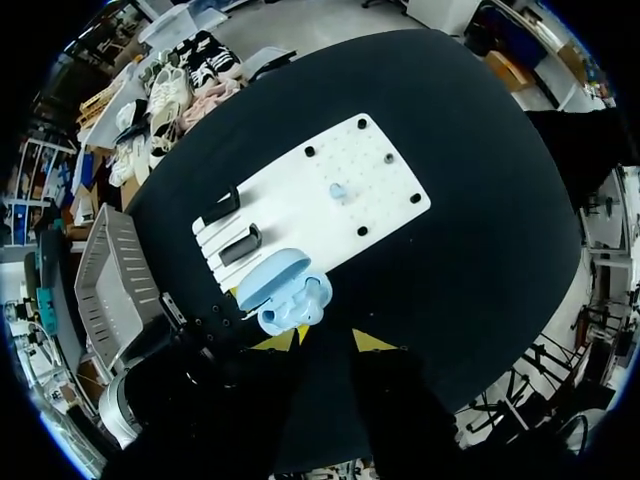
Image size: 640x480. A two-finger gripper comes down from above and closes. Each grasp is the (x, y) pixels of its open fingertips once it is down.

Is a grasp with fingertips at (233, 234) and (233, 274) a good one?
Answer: Yes

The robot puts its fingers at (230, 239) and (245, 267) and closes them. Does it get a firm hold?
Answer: Yes

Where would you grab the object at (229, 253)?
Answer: [[238, 233], [255, 261]]

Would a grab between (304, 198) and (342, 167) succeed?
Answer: No

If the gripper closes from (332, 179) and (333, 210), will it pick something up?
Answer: Yes

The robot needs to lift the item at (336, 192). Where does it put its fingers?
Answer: [[322, 195], [353, 193]]

